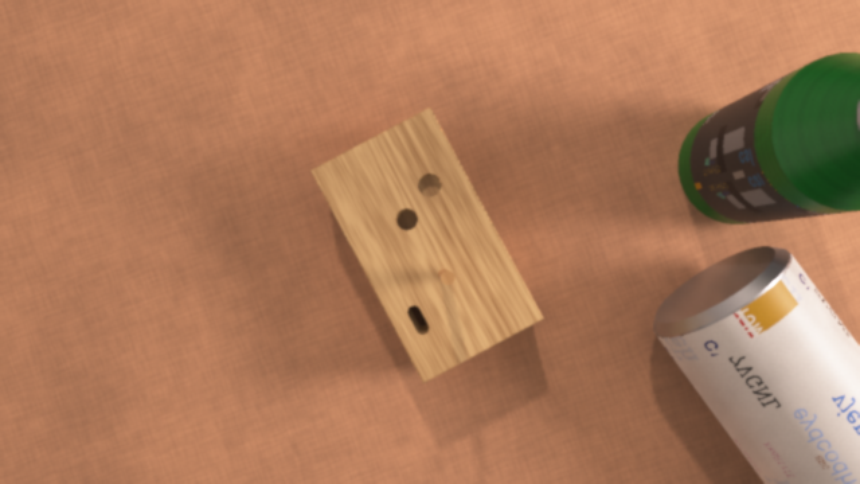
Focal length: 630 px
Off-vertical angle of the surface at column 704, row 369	27 degrees
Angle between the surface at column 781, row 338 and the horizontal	3 degrees
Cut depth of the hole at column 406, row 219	1.2 cm
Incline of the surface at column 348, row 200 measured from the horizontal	0 degrees
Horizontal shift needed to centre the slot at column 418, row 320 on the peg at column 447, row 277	2.3 cm
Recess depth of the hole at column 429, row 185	0.5 cm
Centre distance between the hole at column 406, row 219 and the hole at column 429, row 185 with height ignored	1.8 cm
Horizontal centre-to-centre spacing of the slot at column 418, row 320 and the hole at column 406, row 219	4.4 cm
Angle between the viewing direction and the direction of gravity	2 degrees
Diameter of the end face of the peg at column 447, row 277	0.5 cm
